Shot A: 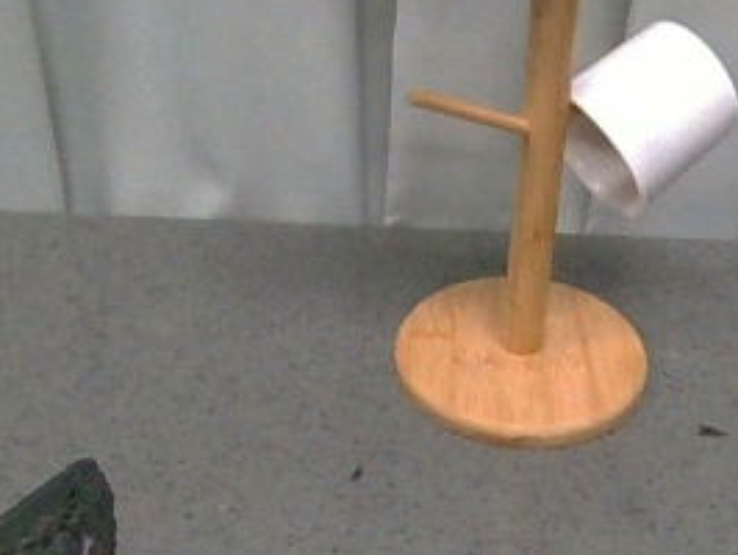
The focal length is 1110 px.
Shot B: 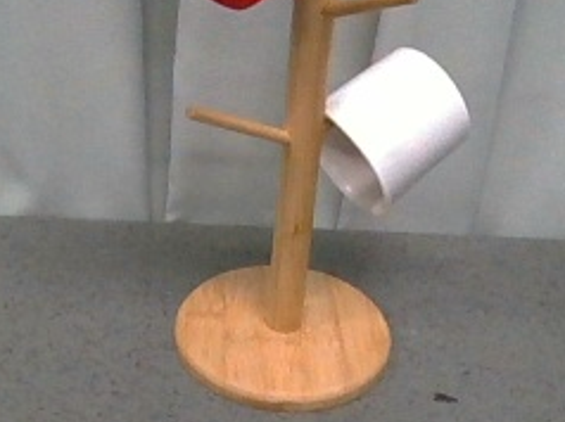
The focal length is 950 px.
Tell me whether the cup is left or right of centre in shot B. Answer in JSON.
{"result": "right"}
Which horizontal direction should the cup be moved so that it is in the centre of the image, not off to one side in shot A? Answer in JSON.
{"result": "left"}
